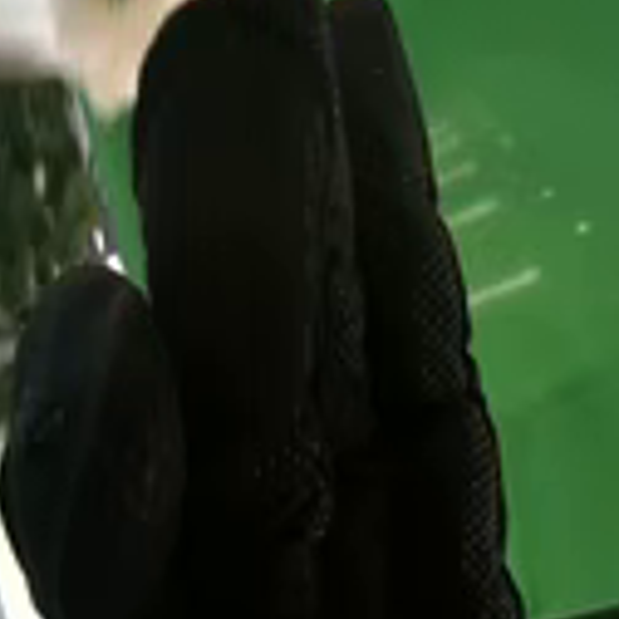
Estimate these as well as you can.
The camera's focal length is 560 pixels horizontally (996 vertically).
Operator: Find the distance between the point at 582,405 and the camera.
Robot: 1.37 m.
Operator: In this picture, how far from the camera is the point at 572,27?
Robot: The camera is 1.22 m from the point at 572,27.
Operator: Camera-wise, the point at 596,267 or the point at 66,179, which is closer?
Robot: Should be the point at 596,267.
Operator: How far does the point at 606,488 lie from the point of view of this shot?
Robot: 1.39 m, roughly.
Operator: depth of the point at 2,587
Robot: I'd say 2.90 m.
